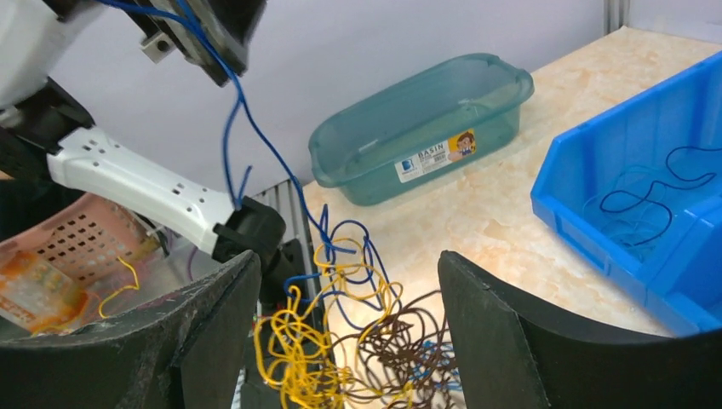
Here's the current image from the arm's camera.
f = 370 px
How far is the spot at (690, 183) from me, looking through this camera? Roughly is fine. Write numbers in words. Sixteen inches.
How far would I have to move to get from the spot at (695, 247) to the spot at (690, 183) in a straight line? Roughly is fine. Write numbers in words. Eight inches.
What's the distance to the spot at (339, 313) from the camera position? Roughly is fine. Write numbers in words. Nineteen inches.
The spot at (249, 66) and the spot at (378, 318): which is further from the camera? The spot at (249, 66).
